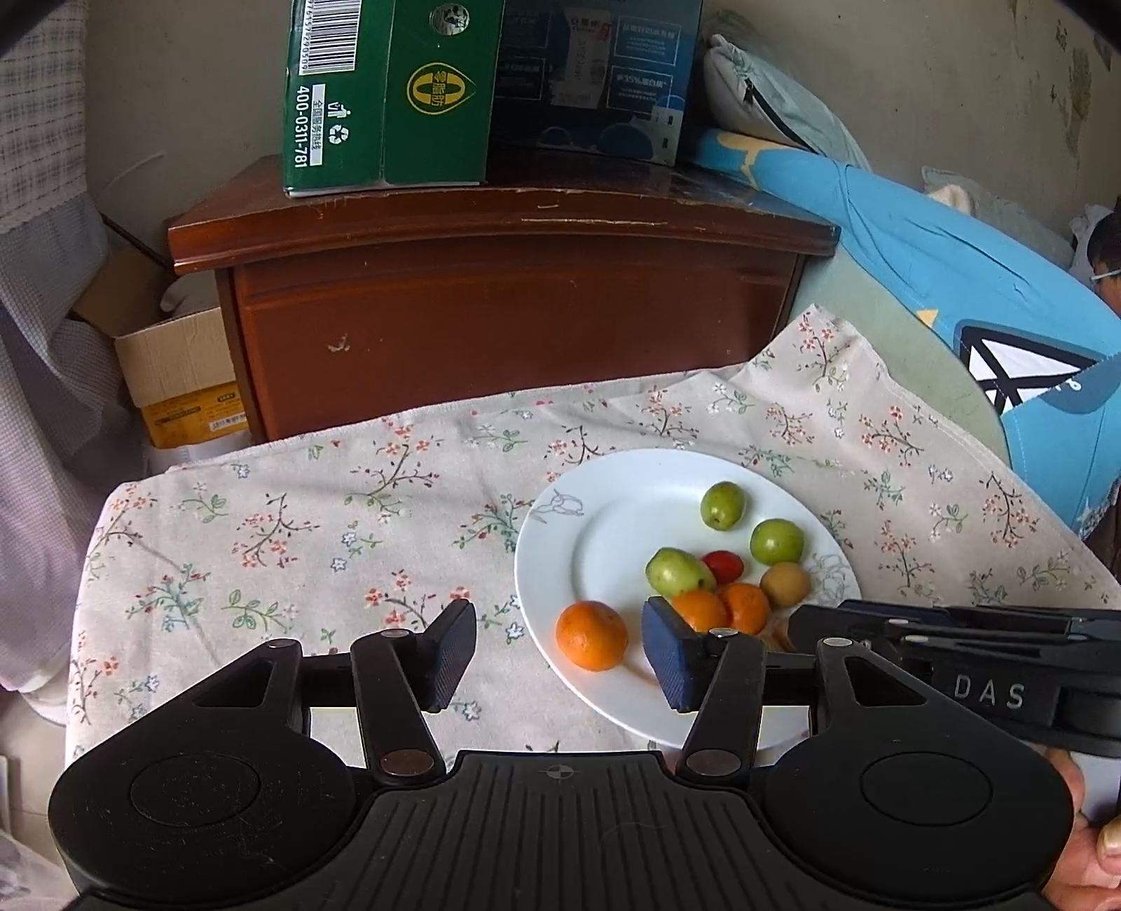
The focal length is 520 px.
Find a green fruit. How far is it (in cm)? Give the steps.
Position in the image: (721, 504)
Edge pixels: (711, 528), (734, 483)
Apparent size = √((734 - 711)² + (528 - 483)²) = 51 px
Physical size ≈ 3.1 cm
Depth = focal length × physical size / apparent size = 520 × 3.1 / 51 = 31.6 cm
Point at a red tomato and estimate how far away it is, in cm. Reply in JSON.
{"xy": [726, 564], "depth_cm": 27.7}
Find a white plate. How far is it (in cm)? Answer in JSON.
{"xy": [589, 536], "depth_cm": 29.9}
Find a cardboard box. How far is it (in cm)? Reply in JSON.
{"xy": [391, 87], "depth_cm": 20.3}
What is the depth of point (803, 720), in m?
0.216
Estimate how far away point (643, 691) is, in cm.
22.7
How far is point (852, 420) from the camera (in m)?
0.393
